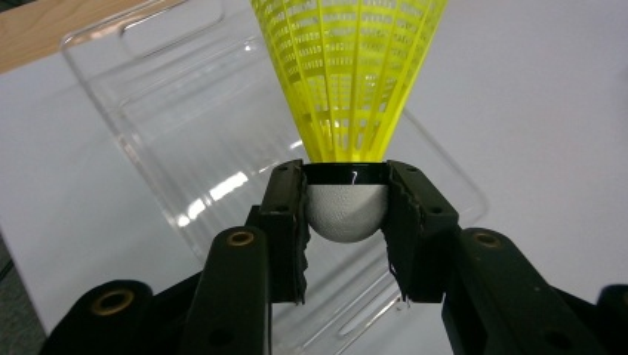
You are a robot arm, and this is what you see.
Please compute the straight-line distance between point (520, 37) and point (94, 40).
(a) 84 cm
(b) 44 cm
b
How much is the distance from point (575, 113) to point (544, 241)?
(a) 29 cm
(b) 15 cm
b
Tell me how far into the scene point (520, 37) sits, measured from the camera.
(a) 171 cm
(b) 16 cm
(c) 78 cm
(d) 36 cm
d
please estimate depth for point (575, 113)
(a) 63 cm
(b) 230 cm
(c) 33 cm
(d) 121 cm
c
